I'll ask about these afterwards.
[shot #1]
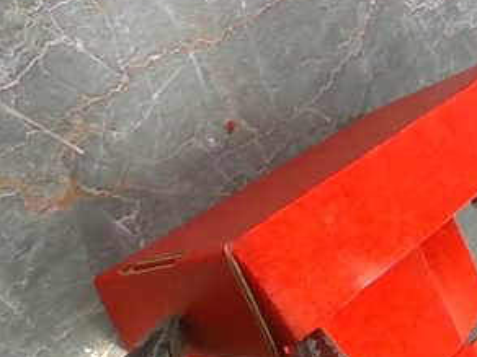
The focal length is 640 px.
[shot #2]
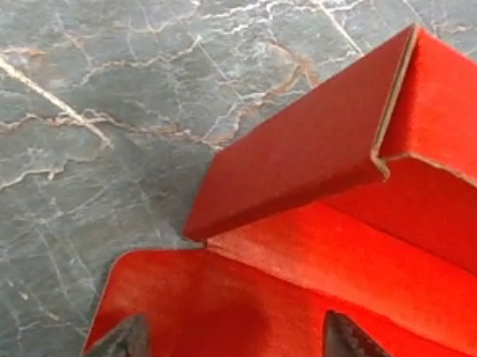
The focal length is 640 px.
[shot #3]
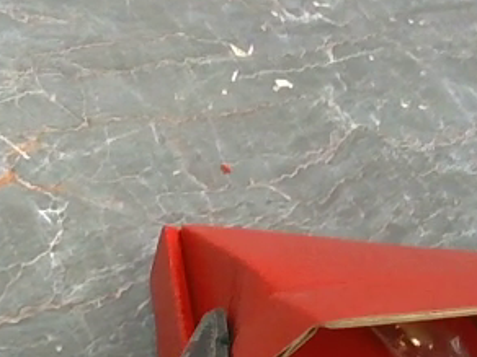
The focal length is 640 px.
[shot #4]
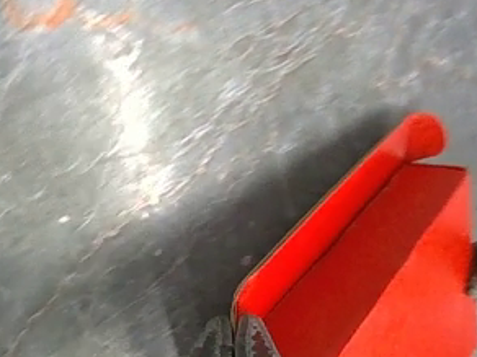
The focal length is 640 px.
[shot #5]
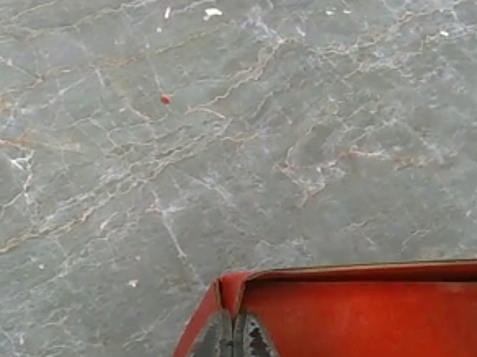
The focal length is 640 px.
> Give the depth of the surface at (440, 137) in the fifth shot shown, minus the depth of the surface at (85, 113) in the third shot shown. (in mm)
76
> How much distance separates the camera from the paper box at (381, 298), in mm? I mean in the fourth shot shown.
177
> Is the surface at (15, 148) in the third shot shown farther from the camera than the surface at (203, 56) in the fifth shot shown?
nope
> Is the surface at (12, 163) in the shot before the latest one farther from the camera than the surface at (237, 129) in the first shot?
nope
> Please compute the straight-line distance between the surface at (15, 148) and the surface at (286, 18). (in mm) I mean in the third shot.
162
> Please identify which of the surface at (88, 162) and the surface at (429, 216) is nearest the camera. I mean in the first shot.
surface at (429, 216)
